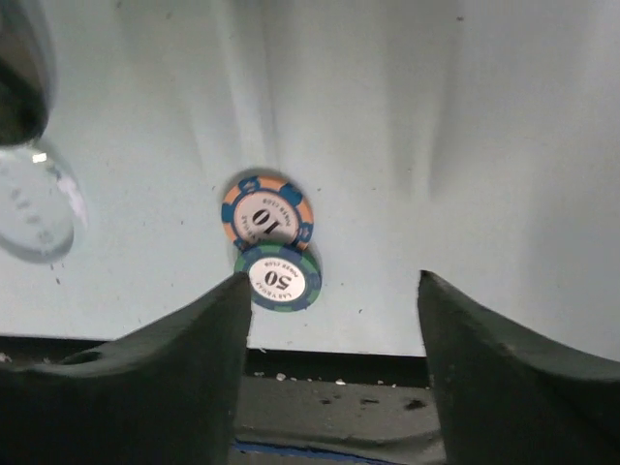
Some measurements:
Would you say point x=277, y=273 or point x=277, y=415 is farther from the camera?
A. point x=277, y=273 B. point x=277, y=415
B
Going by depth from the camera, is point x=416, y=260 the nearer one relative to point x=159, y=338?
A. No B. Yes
A
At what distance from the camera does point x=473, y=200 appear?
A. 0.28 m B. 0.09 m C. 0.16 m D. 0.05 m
C
